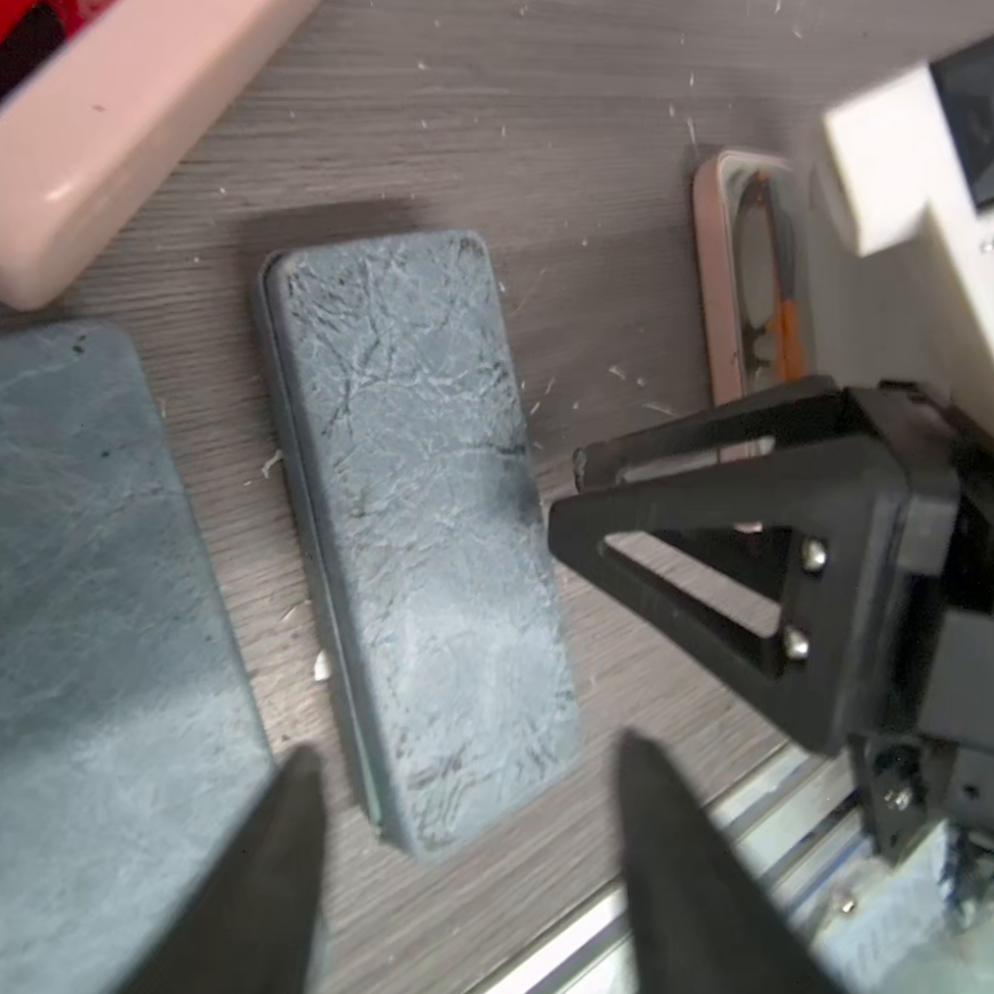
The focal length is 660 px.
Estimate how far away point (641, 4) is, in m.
0.290
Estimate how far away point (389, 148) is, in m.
0.221
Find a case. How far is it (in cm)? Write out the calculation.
Position in the image: (422, 536)
Edges: (364, 239), (481, 834)
Size in pixels = sqrt((481 - 364)**2 + (834 - 239)**2) = 606 px
Real size ~ 15.7 cm
Distance from the camera = focal length * real size / size in pixels = 660 * 15.7 / 606 = 17.1 cm
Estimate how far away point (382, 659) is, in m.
0.170
